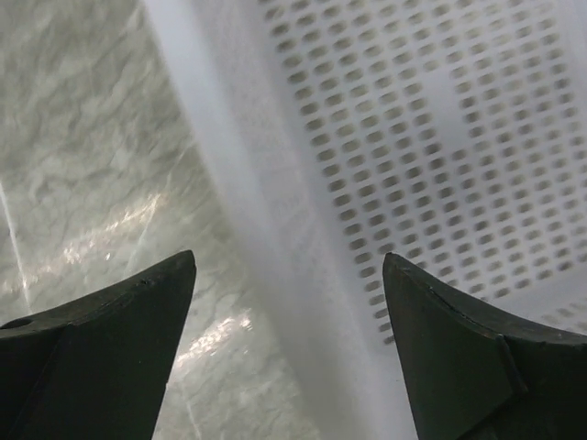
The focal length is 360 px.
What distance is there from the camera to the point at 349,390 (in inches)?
9.13

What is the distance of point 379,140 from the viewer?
21.7 centimetres

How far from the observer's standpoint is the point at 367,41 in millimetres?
211

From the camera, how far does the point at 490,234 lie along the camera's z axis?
23.0 centimetres

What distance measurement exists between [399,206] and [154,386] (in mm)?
165

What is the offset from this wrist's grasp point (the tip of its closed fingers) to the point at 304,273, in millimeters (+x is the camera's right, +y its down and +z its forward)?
(8, 16, 72)

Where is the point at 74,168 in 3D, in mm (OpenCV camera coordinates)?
(-129, -29, 204)

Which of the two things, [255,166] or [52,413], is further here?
[255,166]

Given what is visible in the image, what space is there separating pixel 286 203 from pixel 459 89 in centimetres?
12.7

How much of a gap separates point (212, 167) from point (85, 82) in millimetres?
84

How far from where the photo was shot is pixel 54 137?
0.202 meters

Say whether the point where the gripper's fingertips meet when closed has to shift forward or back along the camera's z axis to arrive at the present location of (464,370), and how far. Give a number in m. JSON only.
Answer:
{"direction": "back", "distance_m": 0.072}

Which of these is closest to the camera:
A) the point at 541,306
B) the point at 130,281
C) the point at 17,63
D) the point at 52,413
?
the point at 52,413

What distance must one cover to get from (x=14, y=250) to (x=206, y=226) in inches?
4.35

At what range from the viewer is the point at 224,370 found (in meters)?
0.223

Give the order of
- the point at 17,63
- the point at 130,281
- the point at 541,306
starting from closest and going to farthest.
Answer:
the point at 130,281 → the point at 17,63 → the point at 541,306

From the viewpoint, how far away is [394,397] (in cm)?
23.5

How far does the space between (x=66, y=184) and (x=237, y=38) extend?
0.422 ft

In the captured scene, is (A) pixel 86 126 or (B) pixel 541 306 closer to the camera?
(A) pixel 86 126

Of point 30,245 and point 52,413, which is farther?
point 30,245

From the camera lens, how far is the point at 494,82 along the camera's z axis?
8.71 inches

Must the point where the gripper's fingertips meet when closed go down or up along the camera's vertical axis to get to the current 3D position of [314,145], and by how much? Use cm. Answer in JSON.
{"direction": "up", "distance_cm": 6.2}

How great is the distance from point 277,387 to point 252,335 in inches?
1.51

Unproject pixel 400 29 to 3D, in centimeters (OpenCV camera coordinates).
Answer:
(5.9, -11.2, 21.2)

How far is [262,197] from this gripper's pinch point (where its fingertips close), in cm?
7.4

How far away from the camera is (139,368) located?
102mm

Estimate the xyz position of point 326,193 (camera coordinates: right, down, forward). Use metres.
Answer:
(0.016, -0.015, 0.217)
